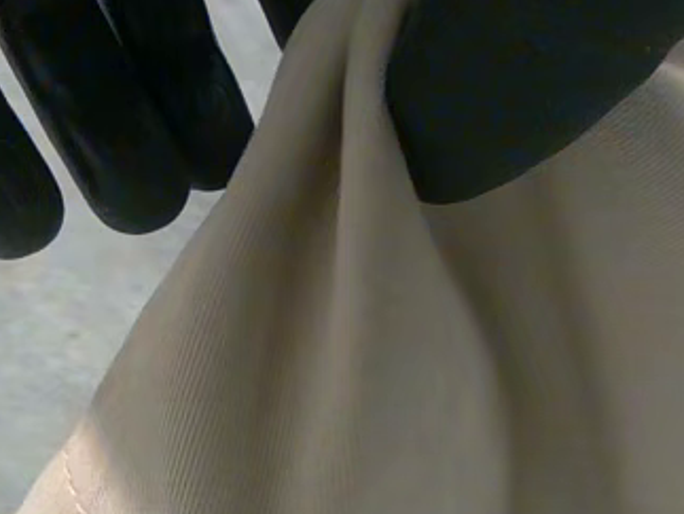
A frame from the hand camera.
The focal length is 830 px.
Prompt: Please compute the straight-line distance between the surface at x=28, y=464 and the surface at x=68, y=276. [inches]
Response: Straight line: 6.4 inches.

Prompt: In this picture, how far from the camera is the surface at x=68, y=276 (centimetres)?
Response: 69.5 centimetres from the camera.

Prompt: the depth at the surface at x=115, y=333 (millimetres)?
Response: Roughly 707 millimetres.

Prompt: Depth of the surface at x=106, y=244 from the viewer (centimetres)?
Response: The depth is 70.8 centimetres.

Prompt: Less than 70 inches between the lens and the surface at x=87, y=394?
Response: Yes.

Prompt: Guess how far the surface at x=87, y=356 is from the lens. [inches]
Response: About 27.5 inches.

